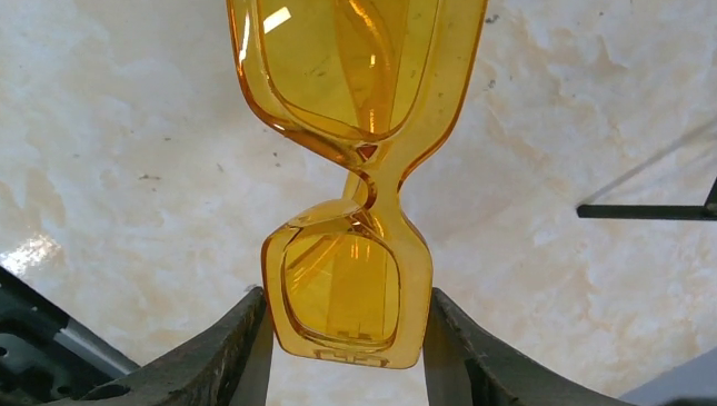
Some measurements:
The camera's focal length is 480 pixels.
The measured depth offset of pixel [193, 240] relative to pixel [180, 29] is 48 mm.
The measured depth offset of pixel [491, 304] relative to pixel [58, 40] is 118 mm.
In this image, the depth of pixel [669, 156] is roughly 275 mm.
